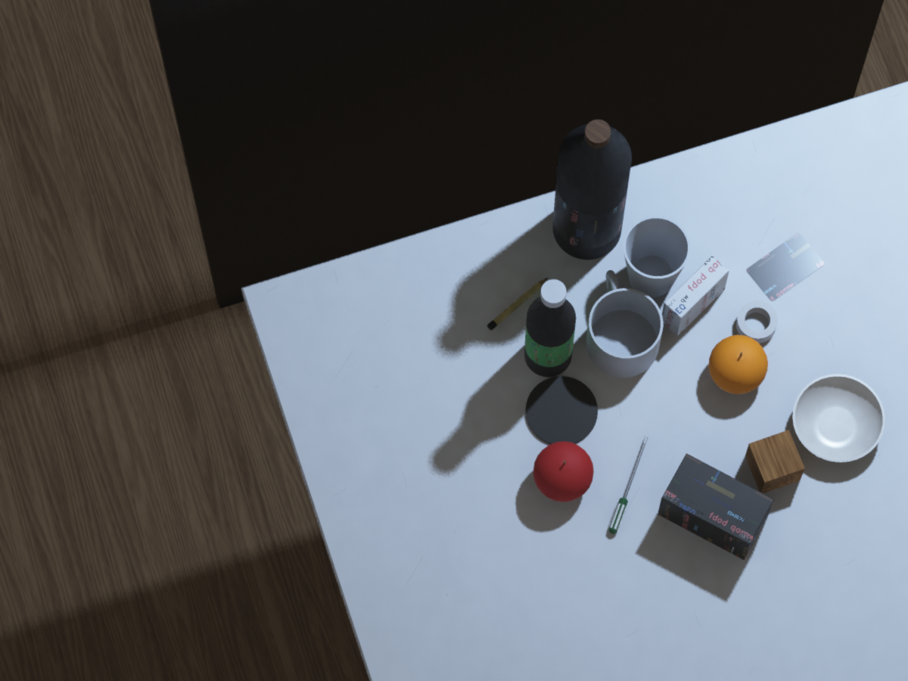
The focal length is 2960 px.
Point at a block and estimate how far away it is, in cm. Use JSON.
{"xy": [775, 461], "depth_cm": 361.2}
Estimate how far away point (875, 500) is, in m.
3.651
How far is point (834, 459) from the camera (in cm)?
363.7
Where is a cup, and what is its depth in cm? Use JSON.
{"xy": [655, 254], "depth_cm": 374.9}
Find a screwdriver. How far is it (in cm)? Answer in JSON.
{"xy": [623, 500], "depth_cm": 363.9}
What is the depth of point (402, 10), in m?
3.754
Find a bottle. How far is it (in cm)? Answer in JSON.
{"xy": [550, 331], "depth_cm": 355.8}
